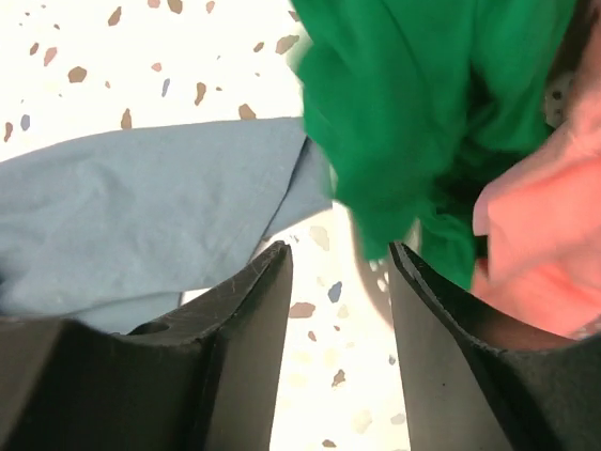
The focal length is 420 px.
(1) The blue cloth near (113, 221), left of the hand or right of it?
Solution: Left
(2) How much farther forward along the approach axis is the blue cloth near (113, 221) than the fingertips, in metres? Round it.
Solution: 0.13 metres
